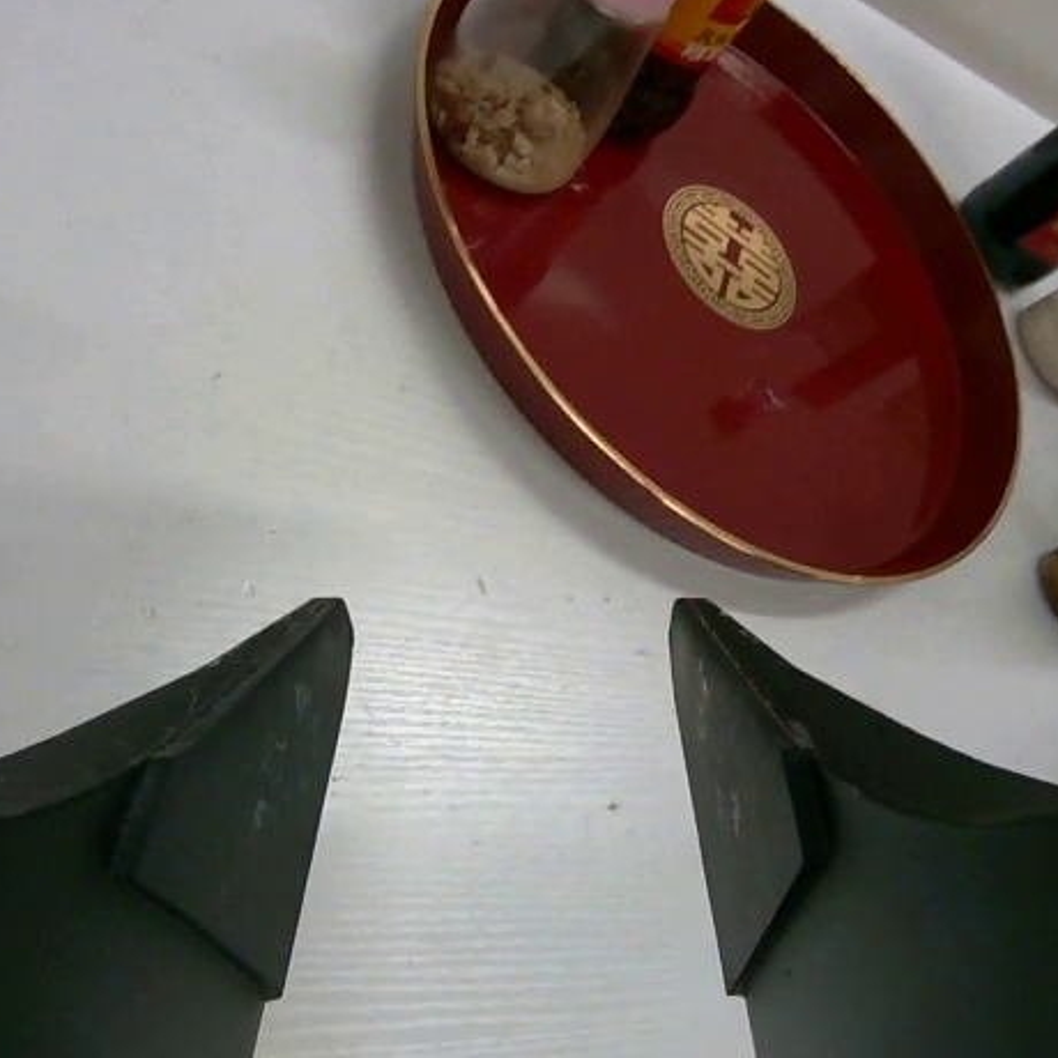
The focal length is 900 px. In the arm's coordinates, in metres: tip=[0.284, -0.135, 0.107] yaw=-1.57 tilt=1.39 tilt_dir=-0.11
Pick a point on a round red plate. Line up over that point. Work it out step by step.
Round red plate: pixel (829, 415)
Going straight down, the gripper lands at: (324, 737)
Gap right in the picture ≈ 0.192 m
Gap up in the picture ≈ 0.153 m
Picture right, in the arm's axes = (cos(yaw), sin(yaw)) = (cos(-1.57), sin(-1.57)) = (0.001, -1.000)
Picture up, in the arm's axes = (-sin(yaw), cos(yaw)) = (1.000, 0.001)
Move = gap right × picture right + gap up × picture up = 0.192 × (0.001, -1.000) + 0.153 × (1.000, 0.001) = (0.153, -0.192) m
Target = tip + move = (0.284, -0.135) + (0.153, -0.192) = (0.437, -0.327) m
Distance to move = √(0.153² + (-0.192)²) = 0.246 m
Lined up to begin with (within 0.02 m)? 0.246 ≥ 0.02, so no
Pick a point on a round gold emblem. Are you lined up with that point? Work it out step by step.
Round gold emblem: pixel (727, 251)
Going straight down, the gripper lands at: (324, 737)
Gap right in the picture ≈ 0.144 m
Gap up in the picture ≈ 0.217 m
Picture right, in the arm's axes = (cos(yaw), sin(yaw)) = (cos(-1.57), sin(-1.57)) = (0.001, -1.000)
Picture up, in the arm's axes = (-sin(yaw), cos(yaw)) = (1.000, 0.001)
Move = gap right × picture right + gap up × picture up = 0.144 × (0.001, -1.000) + 0.217 × (1.000, 0.001) = (0.217, -0.144) m
Target = tip + move = (0.284, -0.135) + (0.217, -0.144) = (0.501, -0.279) m
Distance to move = √(0.217² + (-0.144)²) = 0.260 m
Lined up (within 0.02 m)? 0.260 ≥ 0.02, so no
